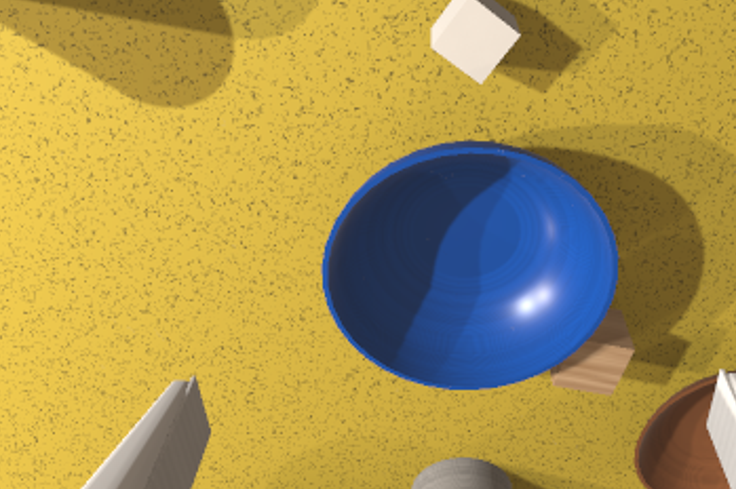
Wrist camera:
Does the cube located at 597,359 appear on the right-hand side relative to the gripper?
yes
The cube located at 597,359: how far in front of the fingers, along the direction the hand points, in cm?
I'd say 23.0 cm.
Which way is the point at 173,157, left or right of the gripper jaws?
It's left for the point at 173,157.
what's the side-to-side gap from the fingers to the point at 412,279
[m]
Around 0.026 m to the left.
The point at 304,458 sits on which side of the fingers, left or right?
Left for the point at 304,458.
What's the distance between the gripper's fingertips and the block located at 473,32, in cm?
Looks like 23.6 cm.
